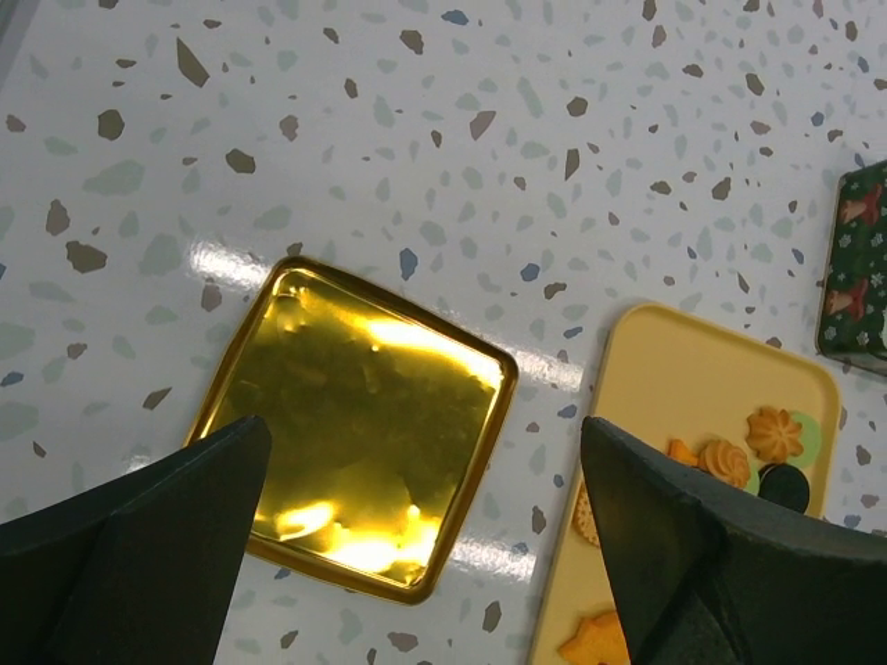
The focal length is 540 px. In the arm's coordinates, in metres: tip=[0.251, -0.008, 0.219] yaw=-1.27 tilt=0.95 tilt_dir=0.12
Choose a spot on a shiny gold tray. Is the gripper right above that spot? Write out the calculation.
Shiny gold tray: at (380, 401)
Where the gripper would land: (356, 401)
Gap right in the image: about 0.015 m
Gap up in the image: about 0.001 m
Image right, in the arm's axes = (cos(yaw), sin(yaw)) = (cos(-1.27), sin(-1.27)) = (0.296, -0.955)
Image up, in the arm's axes = (-sin(yaw), cos(yaw)) = (0.955, 0.296)
Move = gap right * image right + gap up * image up = 0.015 * (0.296, -0.955) + 0.001 * (0.955, 0.296) = (0.005, -0.014) m
New position = tip + move = (0.251, -0.008) + (0.005, -0.014) = (0.256, -0.022) m
Length of the move = sqrt(0.005^2 + (-0.014)^2) = 0.015 m
Lined up (within 0.02 m)? 0.015 < 0.02, so yes
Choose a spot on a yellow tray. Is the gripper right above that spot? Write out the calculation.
Yellow tray: at (682, 377)
Where the gripper would land: (356, 401)
Gap right in the image: about 0.247 m
Gap up in the image: about 0.018 m
Image right, in the arm's axes = (cos(yaw), sin(yaw)) = (cos(-1.27), sin(-1.27)) = (0.296, -0.955)
Image up, in the arm's axes = (-sin(yaw), cos(yaw)) = (0.955, 0.296)
Move = gap right * image right + gap up * image up = 0.247 * (0.296, -0.955) + 0.018 * (0.955, 0.296) = (0.090, -0.231) m
New position = tip + move = (0.251, -0.008) + (0.090, -0.231) = (0.341, -0.239) m
Length of the move = sqrt(0.090^2 + (-0.231)^2) = 0.248 m
Lined up (within 0.02 m)? 0.248 >= 0.02, so no
